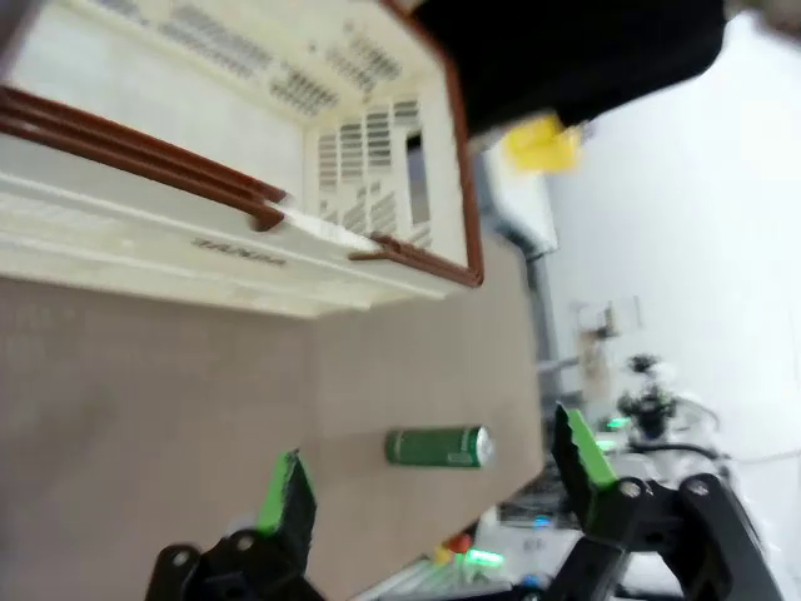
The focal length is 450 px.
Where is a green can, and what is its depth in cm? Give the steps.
Location: (432, 447)
Endpoints: (439, 428), (439, 466)
Size in pixels = 466 - 428 = 38 px
Physical size ~ 4.5 cm
Depth = focal length * physical size / size in pixels = 450 * 4.5 / 38 = 53.3 cm
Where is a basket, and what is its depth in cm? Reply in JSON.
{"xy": [254, 155], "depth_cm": 43.5}
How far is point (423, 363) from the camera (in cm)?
68.4
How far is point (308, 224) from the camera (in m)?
0.229
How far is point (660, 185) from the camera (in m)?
3.095
